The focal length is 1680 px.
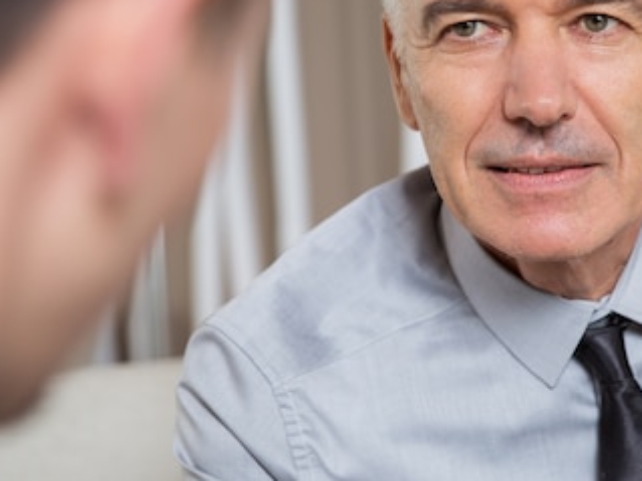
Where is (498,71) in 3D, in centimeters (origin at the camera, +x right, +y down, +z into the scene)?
(16, -15, 147)

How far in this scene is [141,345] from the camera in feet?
8.54

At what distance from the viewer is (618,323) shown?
1536 millimetres

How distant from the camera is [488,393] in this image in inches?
59.7

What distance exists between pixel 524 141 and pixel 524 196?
0.15 ft

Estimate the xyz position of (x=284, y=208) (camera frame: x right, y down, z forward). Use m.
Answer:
(-0.06, -0.05, 2.56)

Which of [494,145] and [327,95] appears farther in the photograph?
[327,95]

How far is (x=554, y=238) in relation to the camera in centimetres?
144

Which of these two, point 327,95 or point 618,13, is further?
point 327,95

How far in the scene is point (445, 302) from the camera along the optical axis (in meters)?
1.56

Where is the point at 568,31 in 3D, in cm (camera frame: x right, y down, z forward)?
(22, -18, 146)

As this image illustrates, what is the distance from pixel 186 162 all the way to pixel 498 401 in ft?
3.18

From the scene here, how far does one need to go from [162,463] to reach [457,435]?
69 centimetres

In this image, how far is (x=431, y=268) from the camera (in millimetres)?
1582

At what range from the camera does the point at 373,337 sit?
154 cm

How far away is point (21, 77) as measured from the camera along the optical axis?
517 millimetres

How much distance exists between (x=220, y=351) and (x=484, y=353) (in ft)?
0.79

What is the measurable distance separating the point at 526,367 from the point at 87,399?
80 cm

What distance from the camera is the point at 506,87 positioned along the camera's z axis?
1.46 metres

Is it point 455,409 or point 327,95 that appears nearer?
point 455,409

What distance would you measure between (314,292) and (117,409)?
2.13 feet
